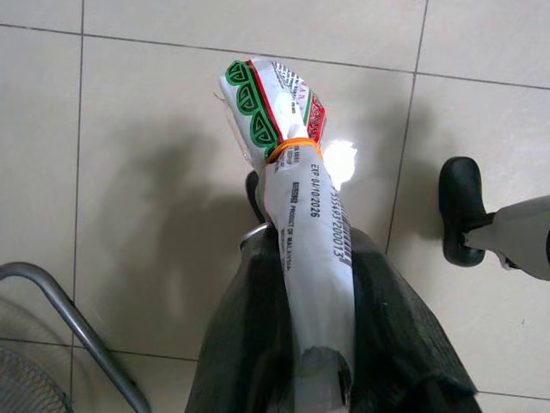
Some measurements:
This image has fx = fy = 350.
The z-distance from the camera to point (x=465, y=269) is 25.3 inches.
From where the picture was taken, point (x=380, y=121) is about 24.0 inches away.
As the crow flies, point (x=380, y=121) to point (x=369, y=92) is 2.1 inches.
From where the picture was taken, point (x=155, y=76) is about 23.4 inches away.
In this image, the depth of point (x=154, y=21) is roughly 22.8 inches.
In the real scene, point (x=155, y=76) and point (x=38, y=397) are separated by 23.0 inches, point to point.
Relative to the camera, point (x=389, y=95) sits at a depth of 23.8 inches.
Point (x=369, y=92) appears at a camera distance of 23.7 inches.
